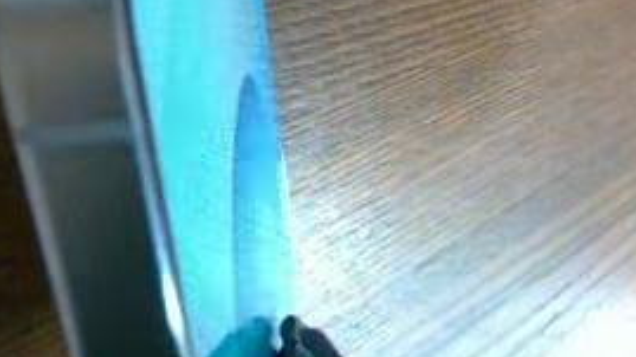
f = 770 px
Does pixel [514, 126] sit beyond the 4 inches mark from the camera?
yep
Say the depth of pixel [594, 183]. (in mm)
approximately 235 millimeters
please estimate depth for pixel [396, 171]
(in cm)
approximately 15.5 centimeters
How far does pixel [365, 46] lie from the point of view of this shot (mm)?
approximately 137 millimeters
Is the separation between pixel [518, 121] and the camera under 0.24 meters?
yep
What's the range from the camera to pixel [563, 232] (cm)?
approximately 22.8 centimeters
